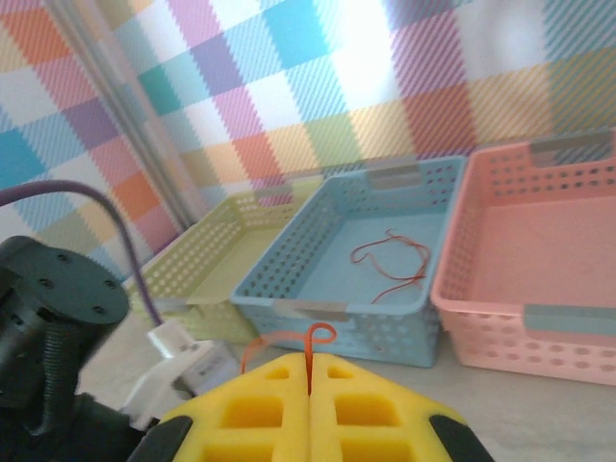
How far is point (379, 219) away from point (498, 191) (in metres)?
0.17

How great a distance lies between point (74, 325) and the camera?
171 millimetres

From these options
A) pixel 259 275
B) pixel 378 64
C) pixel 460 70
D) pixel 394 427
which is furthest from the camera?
pixel 378 64

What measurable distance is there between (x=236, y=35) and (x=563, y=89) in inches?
18.47

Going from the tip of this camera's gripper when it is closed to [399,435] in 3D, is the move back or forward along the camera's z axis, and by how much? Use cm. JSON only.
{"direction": "back", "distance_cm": 3.4}

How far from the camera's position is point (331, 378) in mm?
77

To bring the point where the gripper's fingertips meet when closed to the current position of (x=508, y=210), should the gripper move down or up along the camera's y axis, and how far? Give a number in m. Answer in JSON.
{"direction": "up", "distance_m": 0.064}

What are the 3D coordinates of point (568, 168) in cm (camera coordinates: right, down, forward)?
(31.6, -7.6, 44.7)

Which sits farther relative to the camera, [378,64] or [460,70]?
[378,64]

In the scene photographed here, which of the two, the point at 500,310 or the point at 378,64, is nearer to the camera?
the point at 500,310

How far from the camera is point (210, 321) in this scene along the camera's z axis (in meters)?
0.45

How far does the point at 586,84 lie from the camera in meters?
0.42

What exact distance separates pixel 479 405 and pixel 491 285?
0.14 metres

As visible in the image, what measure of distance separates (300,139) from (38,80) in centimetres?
51.3

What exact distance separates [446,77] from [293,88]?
237 mm

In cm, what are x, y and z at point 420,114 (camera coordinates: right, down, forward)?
(16.5, -16.8, 53.5)

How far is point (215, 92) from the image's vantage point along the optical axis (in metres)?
0.69

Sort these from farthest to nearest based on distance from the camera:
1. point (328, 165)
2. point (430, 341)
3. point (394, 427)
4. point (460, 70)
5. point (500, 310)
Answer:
point (328, 165)
point (460, 70)
point (430, 341)
point (500, 310)
point (394, 427)

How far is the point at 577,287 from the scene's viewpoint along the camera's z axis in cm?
35.1

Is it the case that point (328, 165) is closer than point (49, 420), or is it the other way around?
point (49, 420)

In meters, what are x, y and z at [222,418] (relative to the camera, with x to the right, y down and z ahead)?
(-0.014, 0.033, 0.066)

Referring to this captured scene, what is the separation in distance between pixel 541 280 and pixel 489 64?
26.7cm

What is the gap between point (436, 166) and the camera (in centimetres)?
51.1

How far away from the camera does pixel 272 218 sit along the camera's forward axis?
0.69 metres

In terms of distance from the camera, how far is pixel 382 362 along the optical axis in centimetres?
36.4

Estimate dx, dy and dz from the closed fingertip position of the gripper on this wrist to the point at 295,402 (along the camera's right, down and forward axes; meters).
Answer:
(-0.003, -0.004, -0.025)

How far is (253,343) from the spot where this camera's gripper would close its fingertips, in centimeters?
37.4
